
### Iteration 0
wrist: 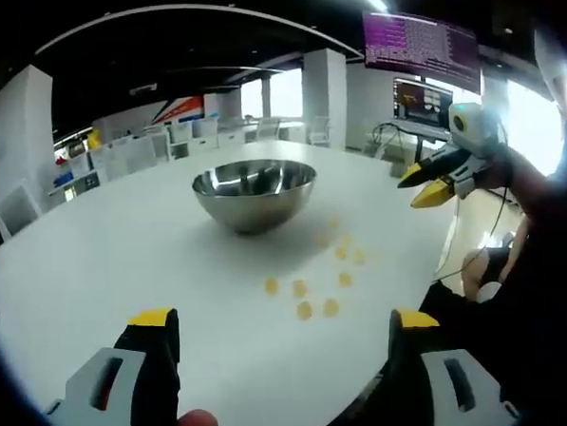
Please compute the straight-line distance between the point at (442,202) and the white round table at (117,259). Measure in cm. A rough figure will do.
The distance is about 50 cm.

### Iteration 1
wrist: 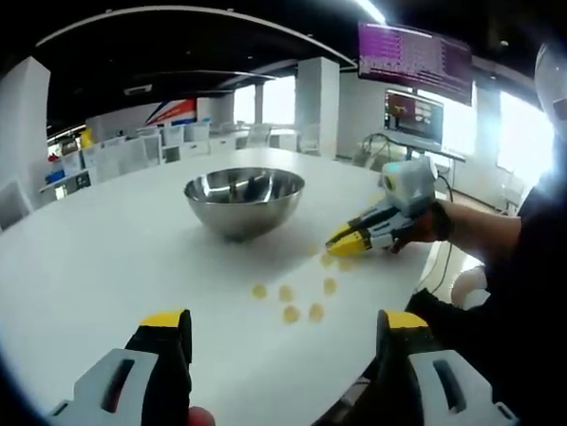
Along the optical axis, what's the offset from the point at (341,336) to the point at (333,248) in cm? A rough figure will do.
About 12 cm further away.
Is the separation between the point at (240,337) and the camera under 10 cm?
no
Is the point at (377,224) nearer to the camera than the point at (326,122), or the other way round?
the point at (377,224)
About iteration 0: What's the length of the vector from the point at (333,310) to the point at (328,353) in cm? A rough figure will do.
I'd say 5 cm.
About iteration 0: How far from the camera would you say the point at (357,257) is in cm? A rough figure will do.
Looks like 26 cm.

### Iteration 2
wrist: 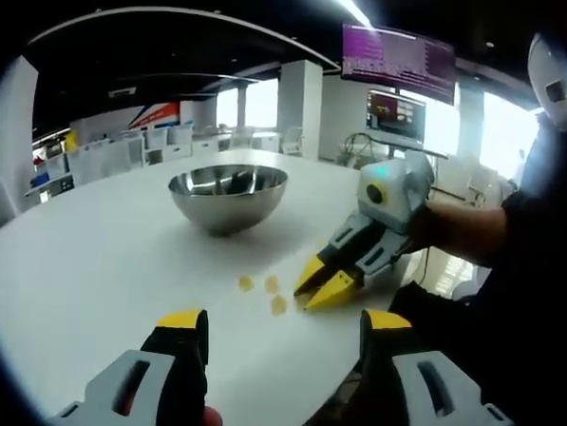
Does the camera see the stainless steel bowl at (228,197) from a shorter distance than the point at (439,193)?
yes

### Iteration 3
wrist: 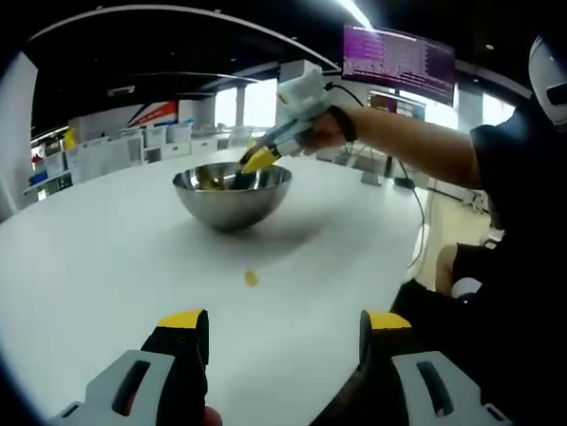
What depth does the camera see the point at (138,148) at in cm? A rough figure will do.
Roughly 171 cm from the viewpoint.

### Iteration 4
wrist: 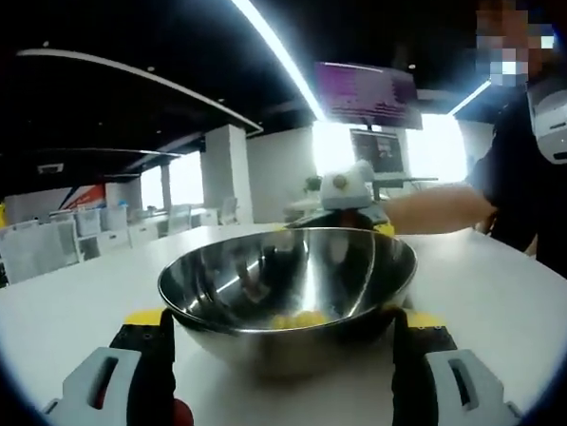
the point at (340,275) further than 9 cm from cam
yes
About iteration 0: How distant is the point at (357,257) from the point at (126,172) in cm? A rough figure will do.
Estimated: 180 cm.
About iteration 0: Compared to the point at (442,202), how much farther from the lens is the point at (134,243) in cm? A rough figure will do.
9 cm.
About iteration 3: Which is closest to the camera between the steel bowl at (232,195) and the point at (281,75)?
The steel bowl at (232,195) is nearer.
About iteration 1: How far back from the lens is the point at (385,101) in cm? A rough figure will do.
About 75 cm from the camera.
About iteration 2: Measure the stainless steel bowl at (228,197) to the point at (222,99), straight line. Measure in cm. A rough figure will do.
Close to 693 cm.
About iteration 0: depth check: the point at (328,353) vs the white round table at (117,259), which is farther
The white round table at (117,259), it's more distant.
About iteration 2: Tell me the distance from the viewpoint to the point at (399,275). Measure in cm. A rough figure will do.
Somewhere near 24 cm.
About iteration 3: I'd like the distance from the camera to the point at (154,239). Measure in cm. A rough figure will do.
Maybe 28 cm.
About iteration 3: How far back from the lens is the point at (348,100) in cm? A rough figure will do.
Maybe 419 cm.
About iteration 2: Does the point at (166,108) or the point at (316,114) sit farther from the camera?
The point at (166,108), it's more distant.
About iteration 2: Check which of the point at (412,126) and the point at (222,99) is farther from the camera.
I'd go with the point at (222,99).
